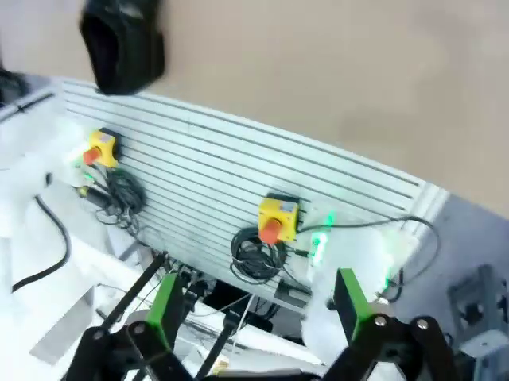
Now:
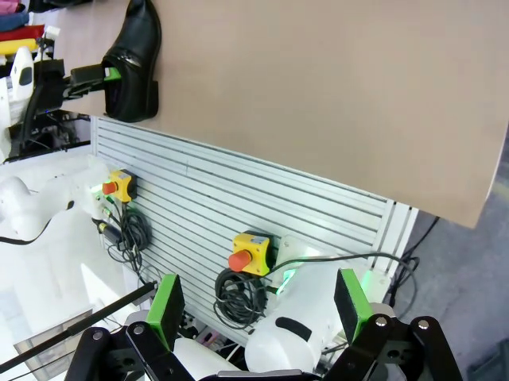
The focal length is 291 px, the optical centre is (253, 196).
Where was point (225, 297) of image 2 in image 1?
[243, 257]
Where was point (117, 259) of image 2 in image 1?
[107, 222]
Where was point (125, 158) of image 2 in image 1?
[104, 115]
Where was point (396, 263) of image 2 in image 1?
[424, 226]
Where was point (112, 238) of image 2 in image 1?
[97, 201]
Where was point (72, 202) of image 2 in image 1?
[48, 176]
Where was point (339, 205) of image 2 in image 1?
[376, 171]
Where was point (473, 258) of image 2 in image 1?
hidden
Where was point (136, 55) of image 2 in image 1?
[137, 4]
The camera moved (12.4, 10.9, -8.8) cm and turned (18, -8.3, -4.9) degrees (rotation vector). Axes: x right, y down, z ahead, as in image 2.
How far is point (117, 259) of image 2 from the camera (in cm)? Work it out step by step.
In image 1: (107, 222)
Lens distortion: too large to triangulate
Estimated depth ≈ 103.6 cm
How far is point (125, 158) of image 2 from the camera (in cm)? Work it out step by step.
In image 1: (104, 115)
Lens distortion: too large to triangulate
Estimated depth ≈ 86.3 cm
